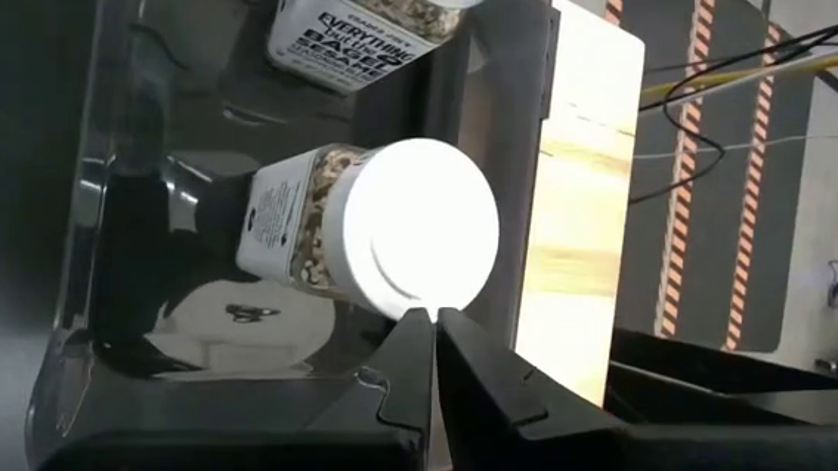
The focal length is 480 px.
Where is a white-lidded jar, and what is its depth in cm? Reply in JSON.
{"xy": [387, 210], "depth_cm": 11.8}
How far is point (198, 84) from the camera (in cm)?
19.2
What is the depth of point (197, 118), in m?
0.192
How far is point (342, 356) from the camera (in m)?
0.230
